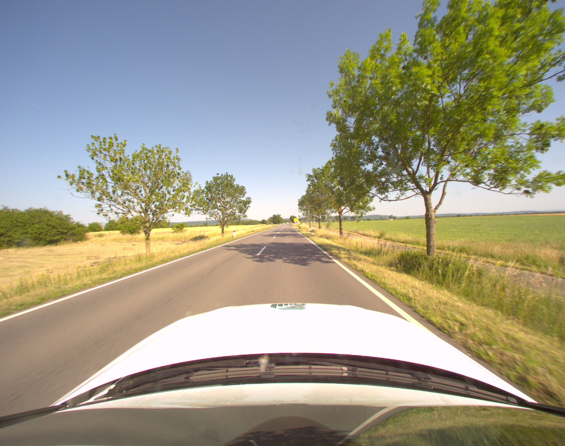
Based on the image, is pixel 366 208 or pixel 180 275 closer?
pixel 180 275

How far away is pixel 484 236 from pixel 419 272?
72.8 feet

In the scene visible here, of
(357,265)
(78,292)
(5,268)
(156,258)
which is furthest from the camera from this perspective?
(5,268)

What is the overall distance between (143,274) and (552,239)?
27.0 metres

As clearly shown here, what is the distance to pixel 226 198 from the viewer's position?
26981 millimetres

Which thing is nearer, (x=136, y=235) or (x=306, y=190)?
(x=306, y=190)

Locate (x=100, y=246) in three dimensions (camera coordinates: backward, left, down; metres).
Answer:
(-34.76, 28.78, 3.71)

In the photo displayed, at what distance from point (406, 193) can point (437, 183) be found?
3.28ft

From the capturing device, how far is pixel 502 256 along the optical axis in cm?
1108

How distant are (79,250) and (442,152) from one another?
39811 mm

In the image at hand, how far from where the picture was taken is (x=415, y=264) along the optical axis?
24.5 ft

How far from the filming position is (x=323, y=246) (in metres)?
13.0

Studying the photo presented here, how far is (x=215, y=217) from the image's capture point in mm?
25635

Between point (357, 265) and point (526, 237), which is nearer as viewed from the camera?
point (357, 265)

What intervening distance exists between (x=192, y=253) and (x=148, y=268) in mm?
3886

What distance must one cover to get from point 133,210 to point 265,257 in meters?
7.87

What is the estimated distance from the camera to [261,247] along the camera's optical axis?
44.5 ft

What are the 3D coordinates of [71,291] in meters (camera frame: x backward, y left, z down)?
(-5.14, 4.94, 1.58)

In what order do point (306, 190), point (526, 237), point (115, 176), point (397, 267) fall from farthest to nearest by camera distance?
point (306, 190), point (526, 237), point (115, 176), point (397, 267)

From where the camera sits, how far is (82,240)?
1658 inches

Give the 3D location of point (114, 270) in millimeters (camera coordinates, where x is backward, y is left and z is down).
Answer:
(-7568, 5791, 1633)

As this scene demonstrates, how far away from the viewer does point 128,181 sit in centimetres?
1217

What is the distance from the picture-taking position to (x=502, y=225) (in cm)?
3611
